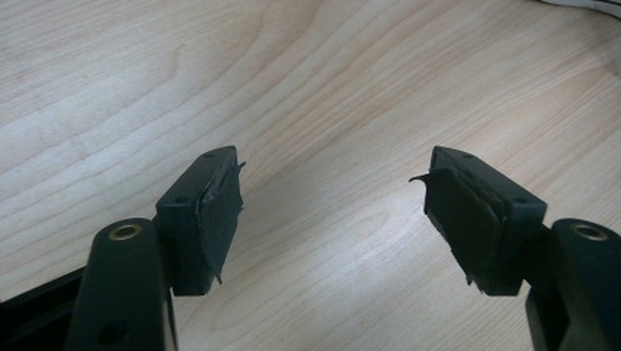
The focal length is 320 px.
### At what distance from the camera does pixel (71, 250) appear?
(A) 23.5 cm (B) 14.2 cm
(B) 14.2 cm

### Quick one: depth of pixel (116, 158)?
(A) 29.2 cm (B) 15.1 cm (C) 56.5 cm
(B) 15.1 cm

### Please report the distance between the lens and pixel (248, 304).
(A) 21.9 cm (B) 15.3 cm
(B) 15.3 cm

### Please identify which of pixel (132, 48) and pixel (470, 31) is nearest the camera.
(A) pixel (470, 31) (B) pixel (132, 48)
(B) pixel (132, 48)

### What's the depth to pixel (9, 187)?
(A) 67.9 cm (B) 149.1 cm (C) 14.1 cm (D) 30.9 cm
(C) 14.1 cm

### I need the actual distance from pixel (248, 304) to pixel (132, 48), not the on-screen one.
(A) 23.5 cm (B) 14.0 cm
(B) 14.0 cm

### At what distance from the camera does pixel (311, 196) appear?
(A) 16.6 cm (B) 23.9 cm (C) 11.5 cm
(A) 16.6 cm

